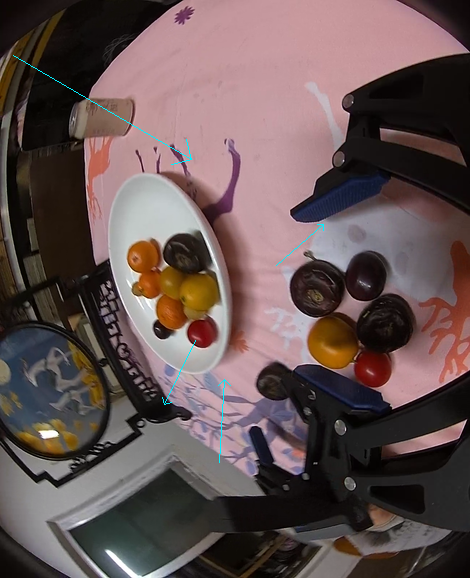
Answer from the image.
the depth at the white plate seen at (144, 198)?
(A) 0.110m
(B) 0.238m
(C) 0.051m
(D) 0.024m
B
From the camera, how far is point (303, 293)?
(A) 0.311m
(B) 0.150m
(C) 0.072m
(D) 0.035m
B
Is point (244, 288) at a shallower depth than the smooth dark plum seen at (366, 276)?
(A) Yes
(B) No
B
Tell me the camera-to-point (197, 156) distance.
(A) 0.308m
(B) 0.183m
B
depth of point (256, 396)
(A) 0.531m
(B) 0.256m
B
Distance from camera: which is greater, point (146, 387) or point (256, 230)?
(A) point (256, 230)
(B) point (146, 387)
B
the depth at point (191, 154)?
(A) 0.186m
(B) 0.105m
A
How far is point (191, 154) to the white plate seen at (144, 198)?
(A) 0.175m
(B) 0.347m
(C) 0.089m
C
